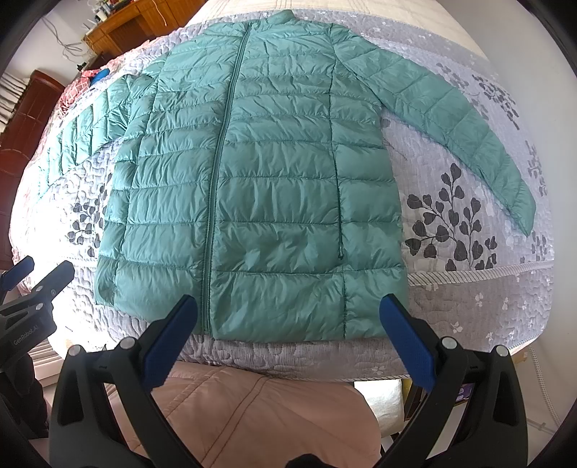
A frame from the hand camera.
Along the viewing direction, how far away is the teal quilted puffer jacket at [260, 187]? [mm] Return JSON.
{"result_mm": 236}

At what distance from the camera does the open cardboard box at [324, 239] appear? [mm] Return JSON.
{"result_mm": null}

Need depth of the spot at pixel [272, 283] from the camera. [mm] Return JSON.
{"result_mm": 223}

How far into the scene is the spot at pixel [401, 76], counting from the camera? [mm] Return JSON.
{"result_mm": 235}

